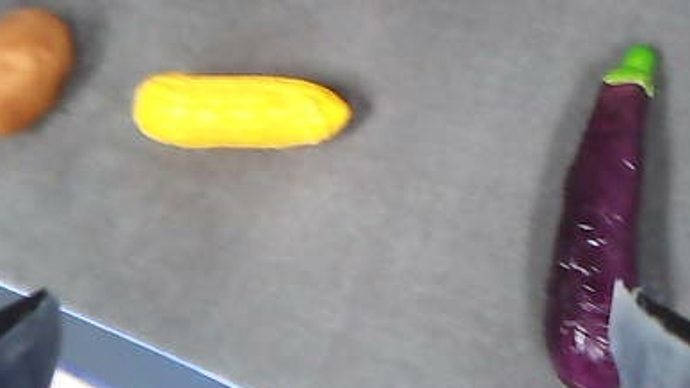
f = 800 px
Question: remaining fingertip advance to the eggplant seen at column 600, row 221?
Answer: About 20.5 centimeters.

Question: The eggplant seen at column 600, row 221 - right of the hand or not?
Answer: yep

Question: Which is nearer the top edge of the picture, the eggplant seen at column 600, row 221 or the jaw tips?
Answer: The eggplant seen at column 600, row 221.

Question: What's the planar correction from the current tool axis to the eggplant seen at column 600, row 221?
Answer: Right 11.3 centimeters, down 8.4 centimeters.

